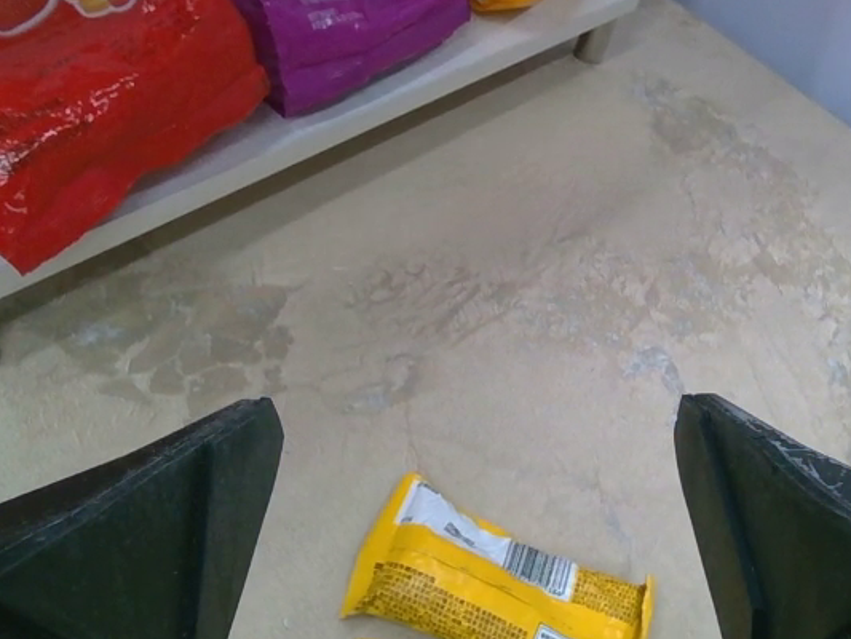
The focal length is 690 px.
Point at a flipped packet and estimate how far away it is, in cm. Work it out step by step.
Position in the image: (535, 612)
Opposite edges: (365, 540), (647, 638)
Apparent size = √((647 − 365)² + (638 − 540)²) = 299 px
Actual size ≈ 12.3 cm
Distance = focal length × actual size / apparent size = 690 × 12.3 / 299 = 28.4 cm
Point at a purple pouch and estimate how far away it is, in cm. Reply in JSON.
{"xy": [347, 10], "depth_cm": 32.6}
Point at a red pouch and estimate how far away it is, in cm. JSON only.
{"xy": [40, 66], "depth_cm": 24.1}
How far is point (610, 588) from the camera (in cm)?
28.8
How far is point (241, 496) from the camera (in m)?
0.128
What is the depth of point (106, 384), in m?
0.310
